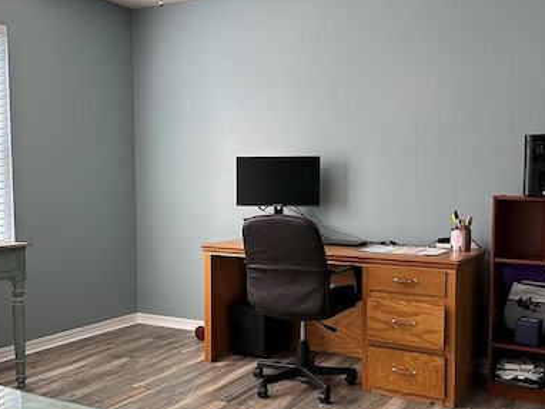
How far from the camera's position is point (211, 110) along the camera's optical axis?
15.5 feet

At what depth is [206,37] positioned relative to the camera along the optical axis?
15.4 feet

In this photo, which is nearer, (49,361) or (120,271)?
(49,361)

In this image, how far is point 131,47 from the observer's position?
5005 millimetres

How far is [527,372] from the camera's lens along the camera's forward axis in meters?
3.32

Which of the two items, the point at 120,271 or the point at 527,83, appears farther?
the point at 120,271

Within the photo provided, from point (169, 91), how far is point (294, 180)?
138 centimetres

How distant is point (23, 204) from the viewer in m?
4.12

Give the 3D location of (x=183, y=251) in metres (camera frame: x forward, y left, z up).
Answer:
(4.85, 0.68, -0.36)

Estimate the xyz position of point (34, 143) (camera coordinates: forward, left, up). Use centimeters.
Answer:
(421, 156, 40)

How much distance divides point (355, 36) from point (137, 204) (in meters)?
2.12

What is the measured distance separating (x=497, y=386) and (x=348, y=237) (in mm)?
1316

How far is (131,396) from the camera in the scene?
3.35m

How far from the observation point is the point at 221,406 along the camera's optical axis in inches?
127

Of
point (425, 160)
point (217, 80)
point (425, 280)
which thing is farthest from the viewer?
point (217, 80)

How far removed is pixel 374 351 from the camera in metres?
3.41

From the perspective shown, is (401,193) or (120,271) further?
(120,271)

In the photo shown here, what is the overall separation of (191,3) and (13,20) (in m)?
1.28

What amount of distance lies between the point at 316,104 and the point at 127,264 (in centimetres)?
194

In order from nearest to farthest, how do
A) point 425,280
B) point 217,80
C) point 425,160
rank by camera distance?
1. point 425,280
2. point 425,160
3. point 217,80

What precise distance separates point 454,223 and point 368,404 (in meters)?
1.19

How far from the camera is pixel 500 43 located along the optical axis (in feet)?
12.3

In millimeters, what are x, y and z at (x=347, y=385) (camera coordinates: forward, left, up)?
(3556, -418, -1014)
